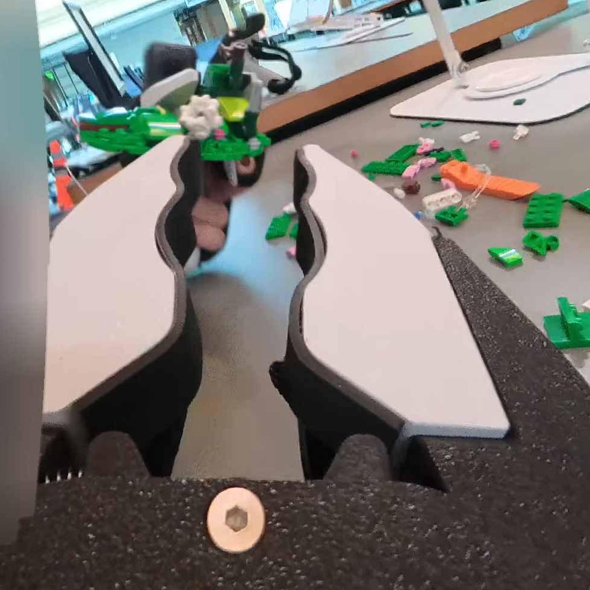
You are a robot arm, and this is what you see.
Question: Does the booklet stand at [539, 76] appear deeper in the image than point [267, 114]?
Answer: No

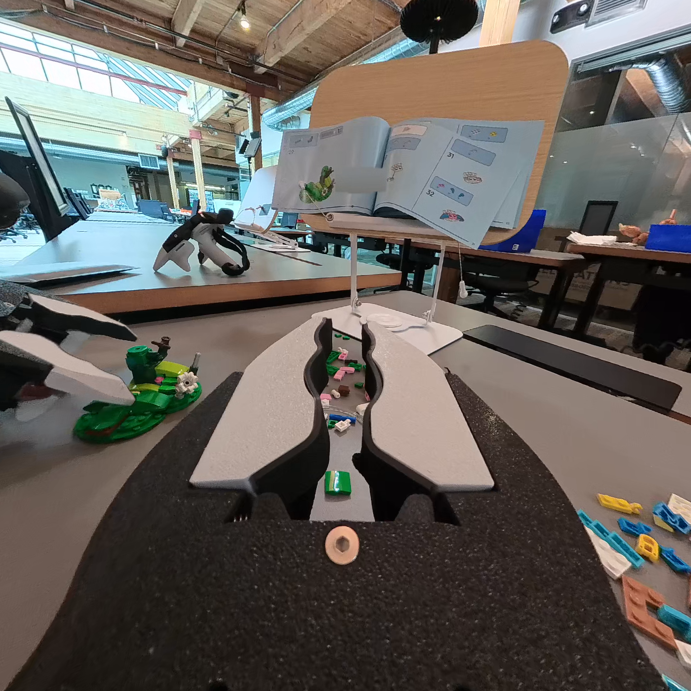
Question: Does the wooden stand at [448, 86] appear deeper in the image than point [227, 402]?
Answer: Yes

